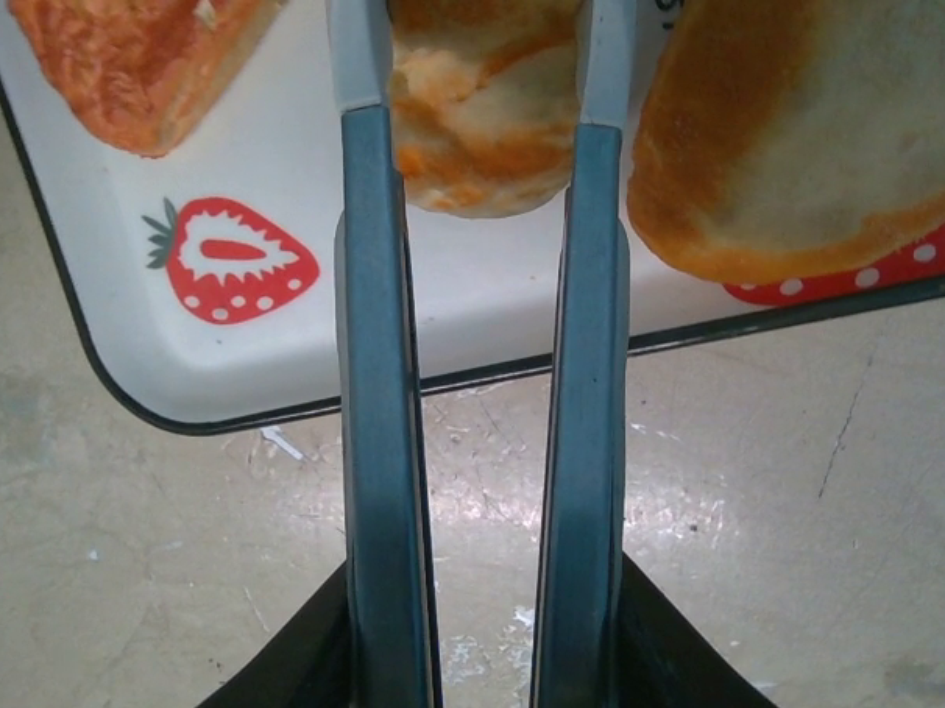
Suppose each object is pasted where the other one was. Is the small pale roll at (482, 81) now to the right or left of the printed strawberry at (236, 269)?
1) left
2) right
1
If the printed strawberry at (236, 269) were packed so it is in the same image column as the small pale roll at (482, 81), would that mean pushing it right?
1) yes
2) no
1
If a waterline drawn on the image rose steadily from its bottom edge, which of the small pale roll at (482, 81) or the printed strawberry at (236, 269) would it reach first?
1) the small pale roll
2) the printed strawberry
2
